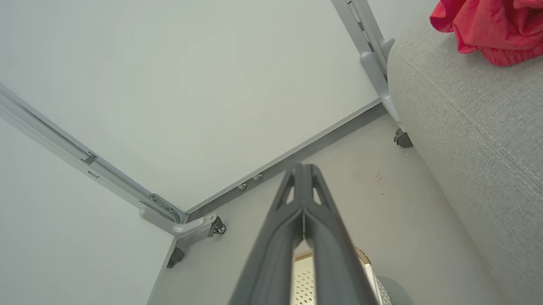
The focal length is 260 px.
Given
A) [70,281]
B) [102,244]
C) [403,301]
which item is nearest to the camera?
[403,301]

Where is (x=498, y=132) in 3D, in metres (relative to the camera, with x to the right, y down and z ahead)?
(0.205, -0.018, 0.213)

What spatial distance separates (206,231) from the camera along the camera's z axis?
3.385 feet

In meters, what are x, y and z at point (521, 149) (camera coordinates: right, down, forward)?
(0.205, -0.002, 0.191)

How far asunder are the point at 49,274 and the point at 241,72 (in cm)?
74.4

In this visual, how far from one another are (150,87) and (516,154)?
87.6cm

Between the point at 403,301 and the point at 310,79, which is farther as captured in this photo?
the point at 310,79

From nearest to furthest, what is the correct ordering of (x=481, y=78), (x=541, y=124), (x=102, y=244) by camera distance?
1. (x=541, y=124)
2. (x=481, y=78)
3. (x=102, y=244)

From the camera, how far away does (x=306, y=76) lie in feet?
2.557

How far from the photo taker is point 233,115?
869 millimetres

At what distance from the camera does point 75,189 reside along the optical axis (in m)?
0.836

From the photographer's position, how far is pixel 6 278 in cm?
62.8

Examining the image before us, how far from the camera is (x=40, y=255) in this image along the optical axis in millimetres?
701

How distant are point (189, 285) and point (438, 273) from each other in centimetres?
79.9

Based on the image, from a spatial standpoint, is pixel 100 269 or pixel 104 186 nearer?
pixel 100 269

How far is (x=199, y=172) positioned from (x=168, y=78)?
0.373 metres

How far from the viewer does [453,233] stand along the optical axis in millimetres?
476

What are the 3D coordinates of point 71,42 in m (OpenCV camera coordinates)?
(-0.562, -0.310, 0.749)

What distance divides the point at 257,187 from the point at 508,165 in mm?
914

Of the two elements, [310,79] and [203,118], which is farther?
[203,118]

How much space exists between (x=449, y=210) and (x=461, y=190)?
29.3cm

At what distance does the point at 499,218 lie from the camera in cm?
21.2

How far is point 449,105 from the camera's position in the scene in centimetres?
27.9
